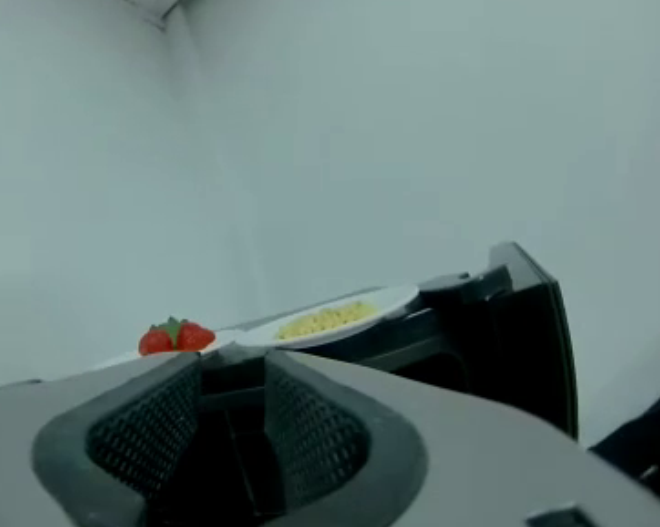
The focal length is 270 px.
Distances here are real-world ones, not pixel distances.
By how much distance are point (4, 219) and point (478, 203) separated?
119.1 centimetres

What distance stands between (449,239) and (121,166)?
100.6 centimetres

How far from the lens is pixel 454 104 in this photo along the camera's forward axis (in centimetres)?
72.2

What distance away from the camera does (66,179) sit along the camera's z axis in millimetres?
471

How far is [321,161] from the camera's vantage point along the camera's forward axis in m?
0.873

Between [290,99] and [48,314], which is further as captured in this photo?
[290,99]

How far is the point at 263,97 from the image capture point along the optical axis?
89.5 cm

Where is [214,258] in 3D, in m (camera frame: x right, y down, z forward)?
(-0.414, -0.012, 0.938)

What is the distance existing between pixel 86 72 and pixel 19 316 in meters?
0.844

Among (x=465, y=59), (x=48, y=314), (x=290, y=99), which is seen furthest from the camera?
(x=290, y=99)

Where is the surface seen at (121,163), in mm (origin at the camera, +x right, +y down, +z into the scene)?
(-634, -305, 642)

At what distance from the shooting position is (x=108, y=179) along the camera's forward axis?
1.938 feet

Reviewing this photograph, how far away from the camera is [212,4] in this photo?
883 mm

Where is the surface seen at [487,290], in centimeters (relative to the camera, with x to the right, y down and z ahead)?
(10.0, 1.9, 17.7)

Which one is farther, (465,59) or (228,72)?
(228,72)

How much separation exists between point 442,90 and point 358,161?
12.89 inches

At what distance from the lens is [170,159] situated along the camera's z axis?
2.764 ft

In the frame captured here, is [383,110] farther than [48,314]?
Yes

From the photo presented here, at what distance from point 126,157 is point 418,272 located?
0.978 metres

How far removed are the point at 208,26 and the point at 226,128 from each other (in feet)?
1.918

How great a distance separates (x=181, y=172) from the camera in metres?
0.881

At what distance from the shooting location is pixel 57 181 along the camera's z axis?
1.461 feet

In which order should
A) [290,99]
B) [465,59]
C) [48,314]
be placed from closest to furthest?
[48,314] → [465,59] → [290,99]
